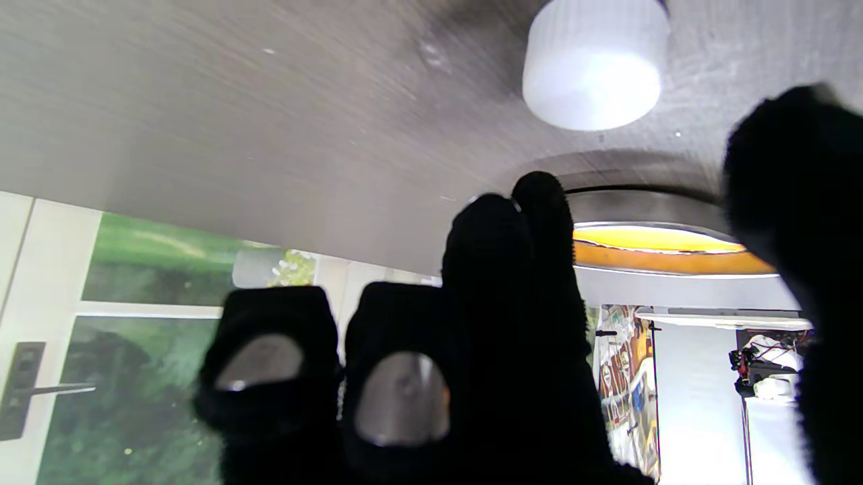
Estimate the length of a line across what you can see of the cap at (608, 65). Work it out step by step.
Actual size ≈ 3.0 cm
Opposite edges: (524, 65), (666, 65)
Size in the image = 666 - 524 = 142 px
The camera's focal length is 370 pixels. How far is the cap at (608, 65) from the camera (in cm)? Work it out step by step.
Depth = focal length · actual size / size in the image = 370 · 3.0 / 142 = 7.8 cm
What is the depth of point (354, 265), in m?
0.521
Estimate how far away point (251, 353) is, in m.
0.075
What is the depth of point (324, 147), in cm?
15.8
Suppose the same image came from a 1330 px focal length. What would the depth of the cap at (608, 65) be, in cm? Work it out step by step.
Depth = focal length · actual size / size in the image = 1330 · 3.0 / 142 = 28.1 cm
